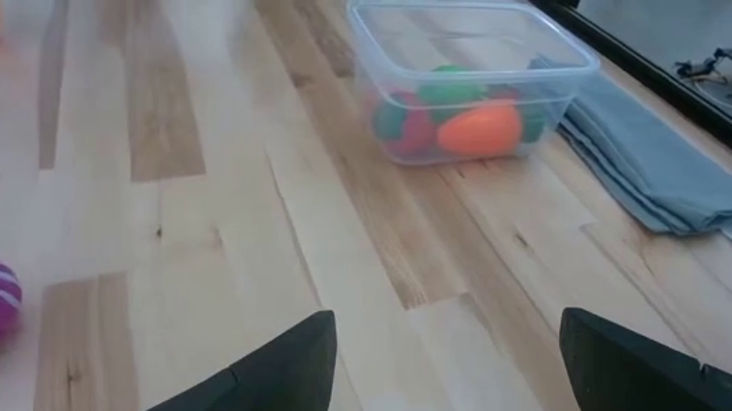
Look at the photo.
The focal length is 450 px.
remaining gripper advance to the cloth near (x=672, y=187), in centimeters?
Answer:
26.5 cm
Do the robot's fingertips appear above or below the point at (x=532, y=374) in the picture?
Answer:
above
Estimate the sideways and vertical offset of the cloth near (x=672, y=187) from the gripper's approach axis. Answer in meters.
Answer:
0.207 m to the right, 0.024 m down
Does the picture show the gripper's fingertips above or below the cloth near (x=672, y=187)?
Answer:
below
